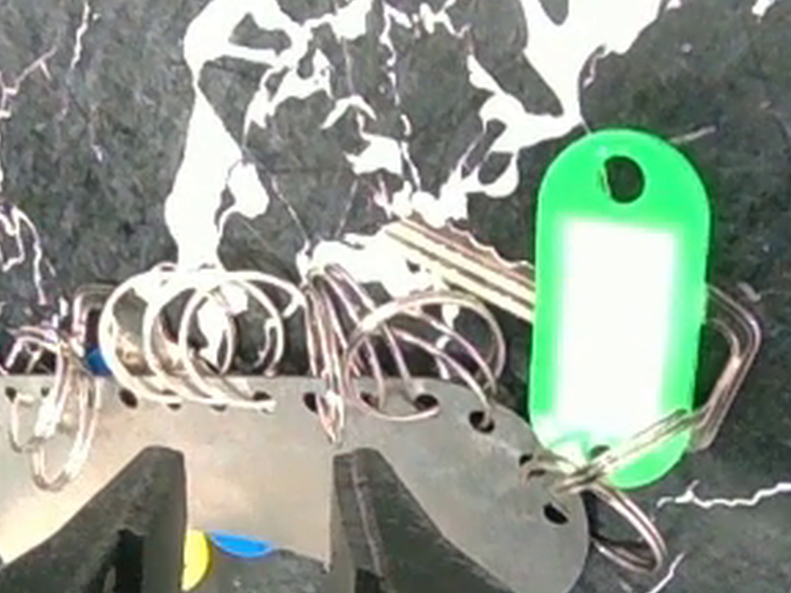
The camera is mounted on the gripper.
How much jaw opening does the green tag require, in millimeters?
21 mm
